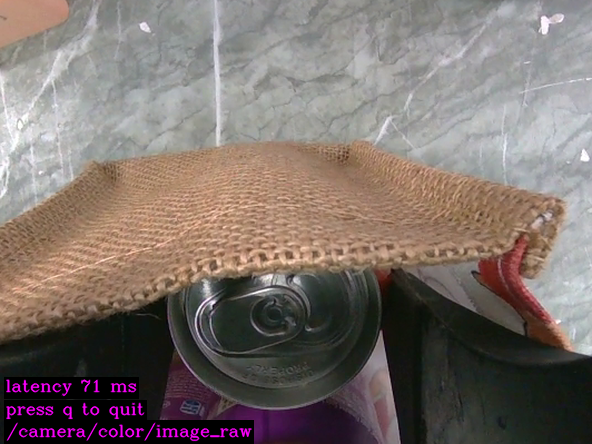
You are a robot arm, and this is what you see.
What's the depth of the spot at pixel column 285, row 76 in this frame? 20.9 centimetres
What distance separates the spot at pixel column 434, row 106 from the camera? 21.1 centimetres
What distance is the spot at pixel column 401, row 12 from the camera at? 20.2 centimetres
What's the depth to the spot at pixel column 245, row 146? 20.9 centimetres
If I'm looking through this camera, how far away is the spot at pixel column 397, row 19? 20.3 centimetres
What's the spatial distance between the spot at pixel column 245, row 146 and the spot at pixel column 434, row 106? 9.4 centimetres
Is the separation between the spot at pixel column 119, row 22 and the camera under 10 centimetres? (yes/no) no
